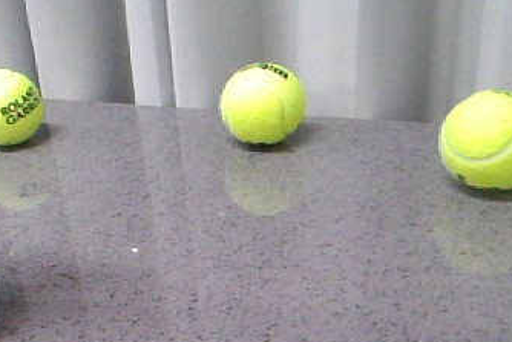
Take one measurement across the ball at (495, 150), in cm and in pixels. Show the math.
True span ≈ 6.4 cm
Edges: (495, 91), (495, 189)
Span in the image = 189 − 91 = 98 px
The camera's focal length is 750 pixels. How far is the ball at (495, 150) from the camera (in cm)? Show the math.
Depth = focal length × true span / span in the image = 750 × 6.4 / 98 = 49.0 cm
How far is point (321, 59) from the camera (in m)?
0.663
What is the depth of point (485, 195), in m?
0.518
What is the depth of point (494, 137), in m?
0.484
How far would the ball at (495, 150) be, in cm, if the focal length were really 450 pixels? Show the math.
Depth = focal length × true span / span in the image = 450 × 6.4 / 98 = 29.4 cm
